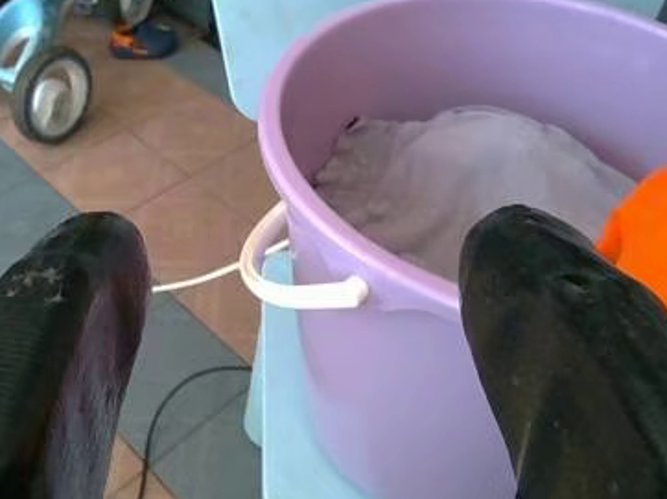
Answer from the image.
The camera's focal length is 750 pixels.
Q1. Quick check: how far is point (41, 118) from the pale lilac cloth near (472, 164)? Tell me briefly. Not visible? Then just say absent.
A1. It comes to 94.7 cm.

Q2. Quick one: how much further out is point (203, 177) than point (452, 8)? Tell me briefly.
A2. Roughly 69.1 cm farther from the camera.

